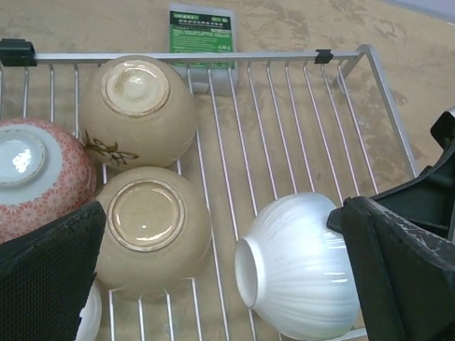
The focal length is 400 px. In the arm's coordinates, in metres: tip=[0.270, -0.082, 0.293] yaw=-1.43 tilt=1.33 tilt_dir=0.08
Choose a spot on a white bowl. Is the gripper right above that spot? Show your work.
White bowl: at (295, 281)
Spot straight below the gripper: (178, 287)
Gap right in the image ≈ 0.076 m
Gap up in the image ≈ -0.004 m
Image right, in the arm's axes = (cos(yaw), sin(yaw)) = (cos(-1.43), sin(-1.43)) = (0.140, -0.990)
Image up, in the arm's axes = (-sin(yaw), cos(yaw)) = (0.990, 0.140)
Move = gap right × image right + gap up × image up = 0.076 × (0.140, -0.990) + (-0.004) × (0.990, 0.140) = (0.007, -0.076) m
Target = tip + move = (0.270, -0.082) + (0.007, -0.076) = (0.277, -0.158) m
Length of the move = √(0.007² + (-0.076)²) = 0.076 m
Lined up (within 0.02 m)? 0.076 ≥ 0.02, so no
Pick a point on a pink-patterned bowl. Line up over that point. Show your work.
Pink-patterned bowl: at (25, 166)
Spot straight below the gripper: (178, 287)
Gap right in the image ≈ -0.127 m
Gap up in the image ≈ 0.078 m
Image right, in the arm's axes = (cos(yaw), sin(yaw)) = (cos(-1.43), sin(-1.43)) = (0.140, -0.990)
Image up, in the arm's axes = (-sin(yaw), cos(yaw)) = (0.990, 0.140)
Move = gap right × image right + gap up × image up = -0.127 × (0.140, -0.990) + 0.078 × (0.990, 0.140) = (0.059, 0.137) m
Target = tip + move = (0.270, -0.082) + (0.059, 0.137) = (0.329, 0.055) m
Length of the move = √(0.059² + 0.137²) = 0.149 m
Lined up to begin with (within 0.02 m)? 0.149 ≥ 0.02, so no
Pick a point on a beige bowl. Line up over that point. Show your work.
Beige bowl: at (138, 122)
Spot straight below the gripper: (178, 287)
Gap right in the image ≈ -0.048 m
Gap up in the image ≈ 0.125 m
Image right, in the arm's axes = (cos(yaw), sin(yaw)) = (cos(-1.43), sin(-1.43)) = (0.140, -0.990)
Image up, in the arm's axes = (-sin(yaw), cos(yaw)) = (0.990, 0.140)
Move = gap right × image right + gap up × image up = -0.048 × (0.140, -0.990) + 0.125 × (0.990, 0.140) = (0.117, 0.065) m
Target = tip + move = (0.270, -0.082) + (0.117, 0.065) = (0.387, -0.017) m
Length of the move = √(0.117² + 0.065²) = 0.134 m
Lined up to begin with (within 0.02 m)? 0.134 ≥ 0.02, so no
